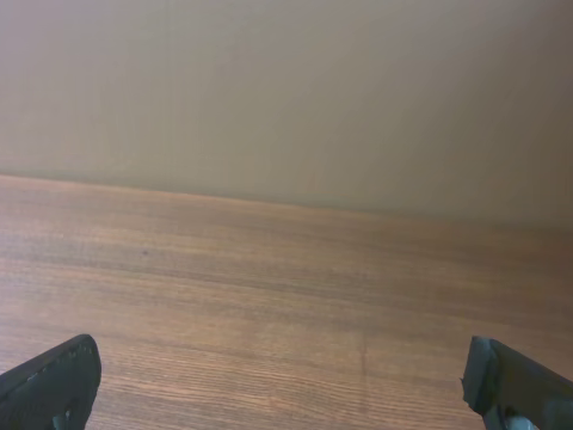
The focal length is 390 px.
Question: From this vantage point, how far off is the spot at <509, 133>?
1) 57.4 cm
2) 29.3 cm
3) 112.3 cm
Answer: 1

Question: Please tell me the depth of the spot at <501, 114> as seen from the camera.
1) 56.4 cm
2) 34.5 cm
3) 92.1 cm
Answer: 1

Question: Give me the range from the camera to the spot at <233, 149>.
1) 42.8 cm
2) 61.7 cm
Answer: 2

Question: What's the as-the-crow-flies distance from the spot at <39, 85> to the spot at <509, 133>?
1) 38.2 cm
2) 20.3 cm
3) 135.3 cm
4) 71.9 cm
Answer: 4

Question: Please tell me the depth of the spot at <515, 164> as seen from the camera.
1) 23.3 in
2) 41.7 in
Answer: 1

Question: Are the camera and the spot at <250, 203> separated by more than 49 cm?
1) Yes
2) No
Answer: 1

